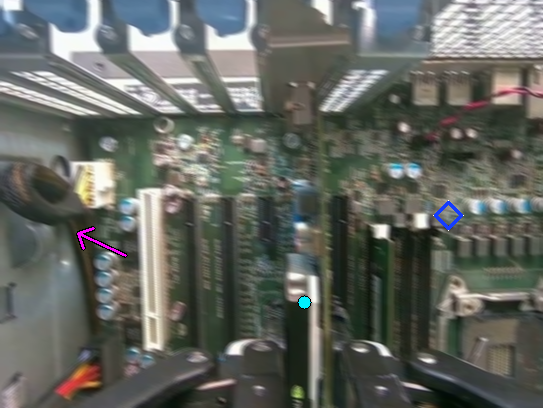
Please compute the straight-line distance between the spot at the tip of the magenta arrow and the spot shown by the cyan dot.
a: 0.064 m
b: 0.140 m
b
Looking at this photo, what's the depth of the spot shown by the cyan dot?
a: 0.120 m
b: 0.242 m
a
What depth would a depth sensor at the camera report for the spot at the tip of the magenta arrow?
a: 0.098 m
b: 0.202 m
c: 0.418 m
b
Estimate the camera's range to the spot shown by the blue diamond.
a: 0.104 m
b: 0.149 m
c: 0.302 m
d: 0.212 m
d
